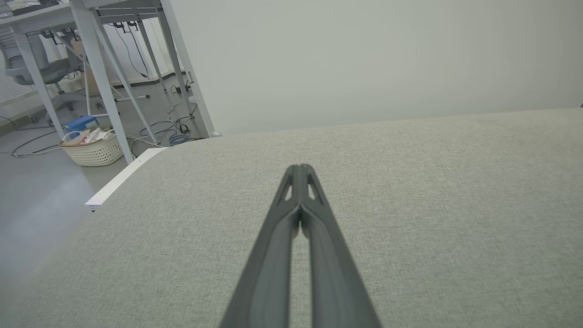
Query: i need the depth for the woven basket located at (93, 151)
(a) 0.61 meters (b) 1.16 meters
Result: (b) 1.16 meters
Query: Compute the depth difference, the spot at (177, 105) minus the spot at (66, 168).
(a) 0.61 meters (b) 1.30 meters
Result: (a) 0.61 meters
Query: Which is closest to the camera between the spot at (141, 212) and the spot at (318, 122)?
(a) the spot at (141, 212) (b) the spot at (318, 122)
Result: (a) the spot at (141, 212)
Query: Estimate the distance that separates the spot at (141, 212) and the woven basket located at (93, 151).
(a) 0.69 meters (b) 1.20 meters
Result: (b) 1.20 meters
Query: Identify the one closer to the camera: the spot at (140, 27) or the spot at (102, 171).
(a) the spot at (102, 171) (b) the spot at (140, 27)
Result: (a) the spot at (102, 171)
Query: How much distance lies between the spot at (66, 168) and the spot at (318, 122), point to point?
(a) 0.47 meters (b) 0.88 meters (c) 1.65 meters
Result: (c) 1.65 meters
